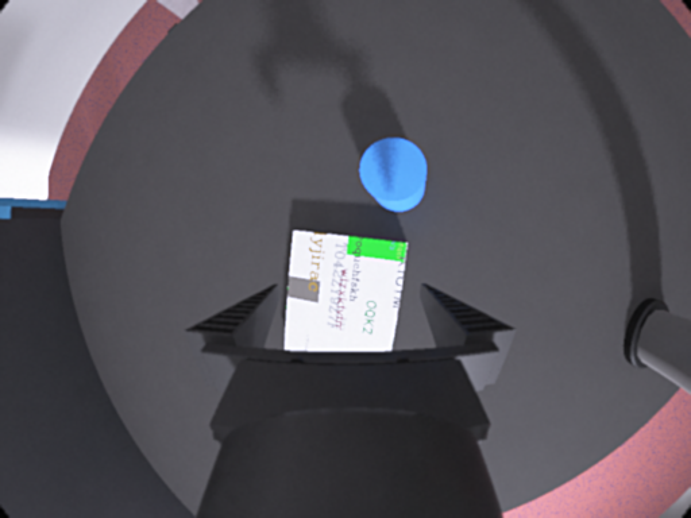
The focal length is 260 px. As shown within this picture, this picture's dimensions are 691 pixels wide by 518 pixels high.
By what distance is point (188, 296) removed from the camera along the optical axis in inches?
13.23

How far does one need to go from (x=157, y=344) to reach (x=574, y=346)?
618 millimetres

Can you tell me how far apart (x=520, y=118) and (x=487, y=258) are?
0.520ft

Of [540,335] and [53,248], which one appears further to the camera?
[53,248]

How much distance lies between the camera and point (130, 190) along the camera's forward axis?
37.6 cm

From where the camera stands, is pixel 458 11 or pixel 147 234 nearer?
pixel 458 11

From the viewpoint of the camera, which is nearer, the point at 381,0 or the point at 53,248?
the point at 381,0

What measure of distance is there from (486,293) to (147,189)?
20.54 inches

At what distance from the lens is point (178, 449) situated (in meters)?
0.397

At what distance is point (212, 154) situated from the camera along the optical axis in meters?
0.312

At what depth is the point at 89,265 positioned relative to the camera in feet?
1.487

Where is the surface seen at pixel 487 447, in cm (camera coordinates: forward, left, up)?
(23.4, -17.6, -23.3)

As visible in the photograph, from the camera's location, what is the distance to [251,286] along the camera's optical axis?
0.302 metres

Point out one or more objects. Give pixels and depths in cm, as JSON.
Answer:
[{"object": "box", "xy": [343, 293], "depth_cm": 24.5}, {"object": "cylinder", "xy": [394, 173], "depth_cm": 19.2}]

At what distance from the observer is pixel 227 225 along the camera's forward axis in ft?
1.011

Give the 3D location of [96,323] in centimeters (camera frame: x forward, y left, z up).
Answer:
(46.1, 65.9, -17.0)

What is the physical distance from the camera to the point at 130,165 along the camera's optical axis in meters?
0.377

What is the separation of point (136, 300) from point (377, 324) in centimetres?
44.4
